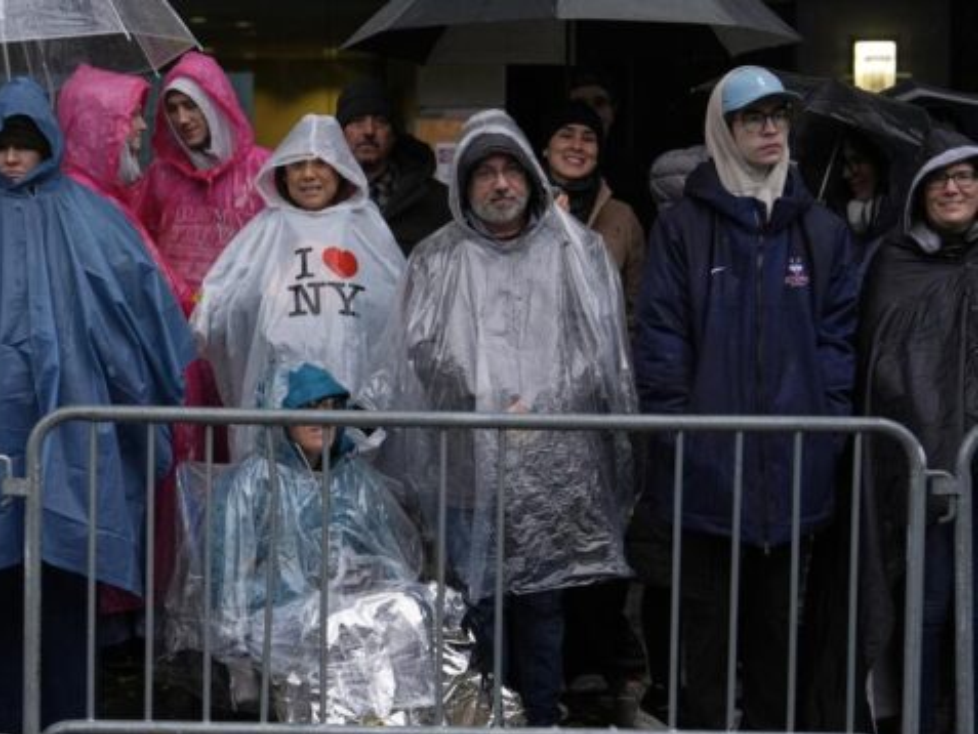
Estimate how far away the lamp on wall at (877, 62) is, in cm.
2143.9
